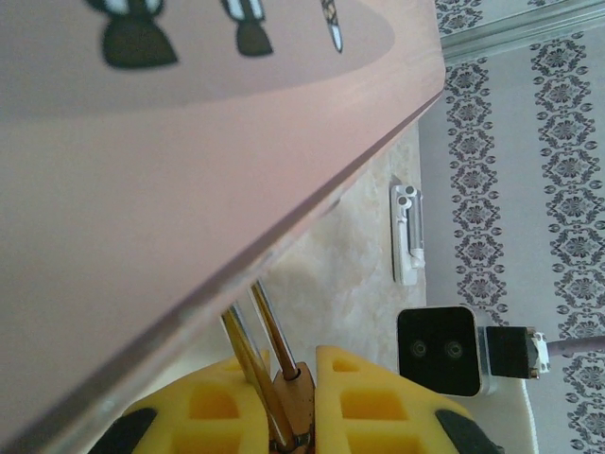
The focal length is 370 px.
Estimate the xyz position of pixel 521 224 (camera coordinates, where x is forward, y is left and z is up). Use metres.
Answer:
(0.570, -0.348, 0.008)

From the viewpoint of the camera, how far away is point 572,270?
1.739 ft

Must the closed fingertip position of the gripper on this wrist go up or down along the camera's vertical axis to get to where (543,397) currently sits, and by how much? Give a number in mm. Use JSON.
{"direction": "down", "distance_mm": 203}

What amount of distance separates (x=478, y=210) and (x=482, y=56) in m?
0.270

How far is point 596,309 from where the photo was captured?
20.04 inches

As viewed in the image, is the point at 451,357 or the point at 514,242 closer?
the point at 451,357

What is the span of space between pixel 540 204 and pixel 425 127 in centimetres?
22.7

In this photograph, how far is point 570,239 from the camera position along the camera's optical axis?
53.6 cm

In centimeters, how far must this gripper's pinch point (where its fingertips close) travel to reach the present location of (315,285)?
14.3

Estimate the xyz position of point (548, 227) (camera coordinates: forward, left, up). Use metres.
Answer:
(0.552, -0.379, 0.004)

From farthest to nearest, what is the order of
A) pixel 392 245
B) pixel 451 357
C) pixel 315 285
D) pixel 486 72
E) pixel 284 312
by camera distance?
pixel 486 72
pixel 392 245
pixel 315 285
pixel 284 312
pixel 451 357

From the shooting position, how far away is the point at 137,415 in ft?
0.197

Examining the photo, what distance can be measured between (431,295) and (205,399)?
1.973 feet

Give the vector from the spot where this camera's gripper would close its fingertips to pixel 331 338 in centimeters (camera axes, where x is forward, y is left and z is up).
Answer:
(15.7, -2.3, -3.9)

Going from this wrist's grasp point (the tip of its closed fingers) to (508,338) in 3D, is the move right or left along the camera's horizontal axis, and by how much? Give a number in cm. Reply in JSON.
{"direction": "right", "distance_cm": 9.6}

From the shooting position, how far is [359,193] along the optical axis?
0.321 meters

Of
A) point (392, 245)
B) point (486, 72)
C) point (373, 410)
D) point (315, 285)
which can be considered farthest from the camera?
point (486, 72)

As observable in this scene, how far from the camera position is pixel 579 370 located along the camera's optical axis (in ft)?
1.667

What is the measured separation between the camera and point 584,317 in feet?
1.689

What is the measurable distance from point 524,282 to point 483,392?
1.547ft

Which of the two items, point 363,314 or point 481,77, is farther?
point 481,77

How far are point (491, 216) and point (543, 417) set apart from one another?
0.978 feet

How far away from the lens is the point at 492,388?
166 millimetres

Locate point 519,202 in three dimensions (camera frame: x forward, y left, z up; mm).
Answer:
(576, -348, 43)

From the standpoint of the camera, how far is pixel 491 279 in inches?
22.73

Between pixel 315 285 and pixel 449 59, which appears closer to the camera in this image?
pixel 315 285

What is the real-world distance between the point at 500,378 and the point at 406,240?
0.811 feet
